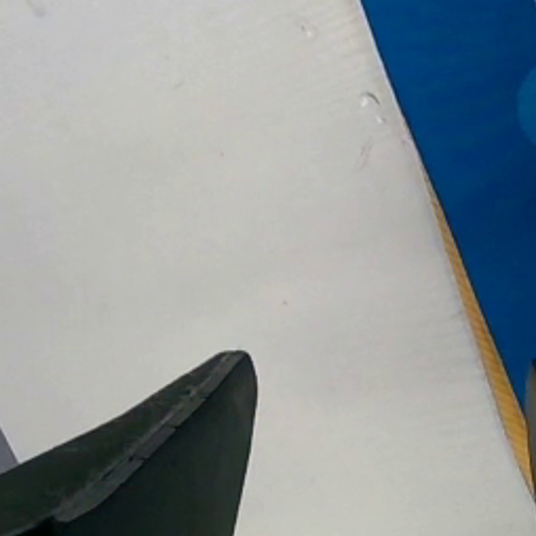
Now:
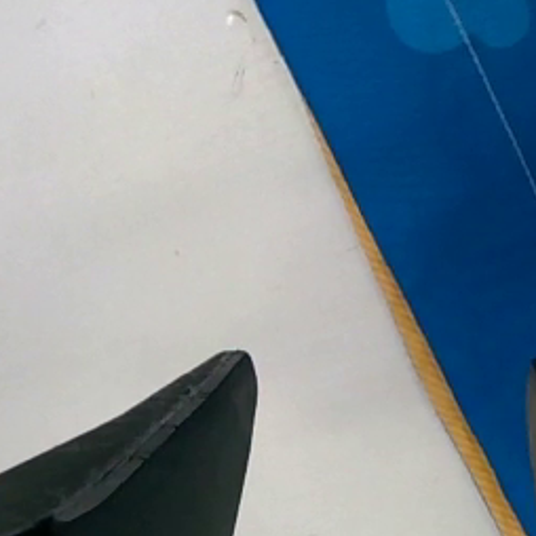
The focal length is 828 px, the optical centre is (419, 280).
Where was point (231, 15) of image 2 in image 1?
[364, 97]
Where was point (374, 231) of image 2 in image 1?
[480, 302]
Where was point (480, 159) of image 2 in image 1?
out of view
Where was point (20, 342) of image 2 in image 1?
[121, 368]
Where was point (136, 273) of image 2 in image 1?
[244, 316]
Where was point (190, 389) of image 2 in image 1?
on the gripper
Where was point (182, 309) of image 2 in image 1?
[285, 353]
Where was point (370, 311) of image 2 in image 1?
[466, 371]
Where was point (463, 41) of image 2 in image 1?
out of view
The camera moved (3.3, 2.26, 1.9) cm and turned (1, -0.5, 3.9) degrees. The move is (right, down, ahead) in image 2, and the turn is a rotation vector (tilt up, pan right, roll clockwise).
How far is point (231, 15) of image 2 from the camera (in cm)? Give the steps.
Match in image 1: (364, 97)
Lens distortion: small
With the camera's turn undone = (364, 97) rotated by (-1, 0.5, -3.9) degrees = (360, 116)
Parallax in x = 360 - 231 = 129 px
Pixels from centre = 360 - 419 = -59 px
Depth = (focal length * move right - pixels from centre * move ahead) / parallax = (828 * 3.3 - (-59) * 1.9) / 129 = (2732.4 - (-112.1)) / 129 = 2844.5 / 129 = 22.1 cm
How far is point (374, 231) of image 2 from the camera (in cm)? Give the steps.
Match in image 1: (480, 302)
Lens distortion: small
With the camera's turn undone = (480, 302) rotated by (-1, 0.5, -3.9) degrees = (489, 312)
Parallax in x = 489 - 374 = 115 px
Pixels from centre = 489 - 419 = 70 px
Depth = (focal length * move right - pixels from centre * move ahead) / parallax = (828 * 3.3 - 70 * 1.9) / 115 = (2732.4 - 133) / 115 = 2599.4 / 115 = 22.6 cm
